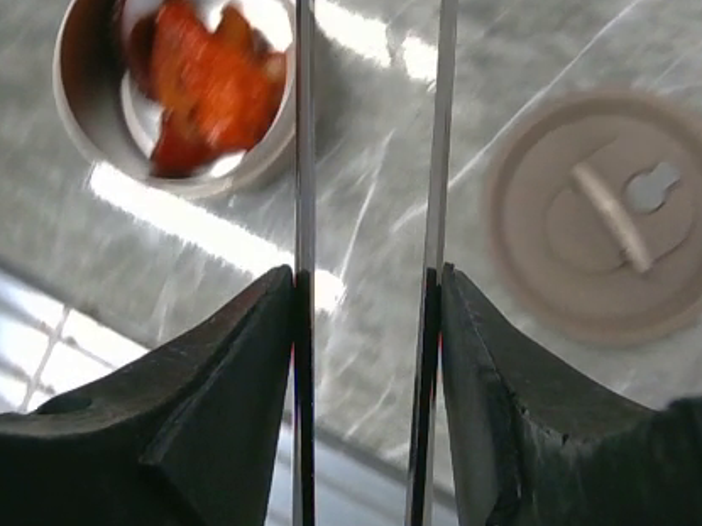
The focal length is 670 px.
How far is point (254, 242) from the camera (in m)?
0.336
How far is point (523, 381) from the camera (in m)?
0.084
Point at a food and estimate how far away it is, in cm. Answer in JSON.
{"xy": [215, 83], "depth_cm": 26.6}
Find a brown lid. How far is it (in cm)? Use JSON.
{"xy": [614, 188], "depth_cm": 29.4}
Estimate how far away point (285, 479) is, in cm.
33.2
